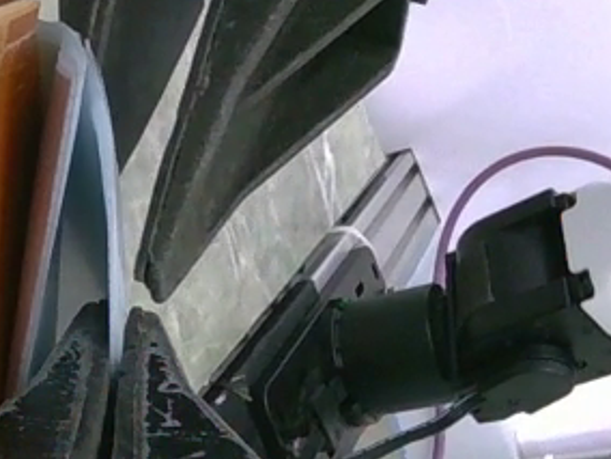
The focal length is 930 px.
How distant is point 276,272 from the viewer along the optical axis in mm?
494

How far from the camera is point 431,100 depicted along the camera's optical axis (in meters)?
0.752

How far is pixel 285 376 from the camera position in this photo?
450mm

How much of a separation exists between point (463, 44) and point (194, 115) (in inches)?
23.52

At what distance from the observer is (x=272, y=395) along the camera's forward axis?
0.433 metres

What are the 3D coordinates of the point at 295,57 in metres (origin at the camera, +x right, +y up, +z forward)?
(-0.002, 0.032, 0.174)

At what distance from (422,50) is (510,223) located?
30.5cm

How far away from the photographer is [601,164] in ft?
2.401

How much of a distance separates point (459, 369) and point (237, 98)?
32.4 centimetres

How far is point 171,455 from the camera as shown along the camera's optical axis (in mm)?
85

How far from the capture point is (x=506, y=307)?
44.0cm

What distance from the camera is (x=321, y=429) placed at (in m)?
0.460

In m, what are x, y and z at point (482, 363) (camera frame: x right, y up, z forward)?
(0.080, -0.062, 0.451)

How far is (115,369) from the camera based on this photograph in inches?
4.37

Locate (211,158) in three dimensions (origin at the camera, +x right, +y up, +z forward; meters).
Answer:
(-0.017, 0.013, 0.163)
